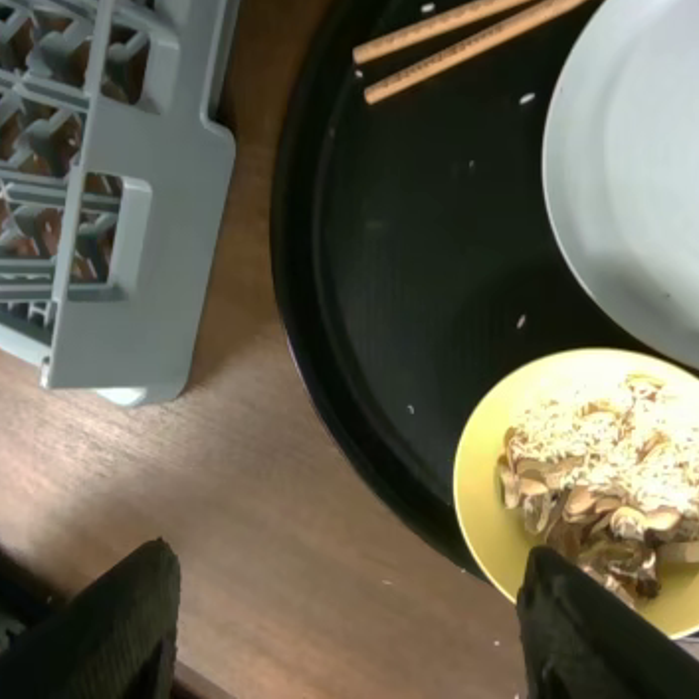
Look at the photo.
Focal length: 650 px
Input: Measuring x from the photo's centre, increasing to the right, is the yellow bowl @ (x=486, y=519)'s horizontal error positive or negative?
(1) positive
(2) negative
Output: 1
Input: If you push the yellow bowl @ (x=486, y=519) toward the centre of the photo, on which side of it are you, right or left?
(1) right
(2) left
Output: 1
Input: From the wrist camera's view, which side of the chopsticks @ (x=462, y=52) faces away from the gripper: right or left?
(1) left
(2) right
Output: 2
Input: Which direction, left or right, would a camera pan that heads away from the chopsticks @ (x=462, y=52)?
(1) right
(2) left
Output: 2
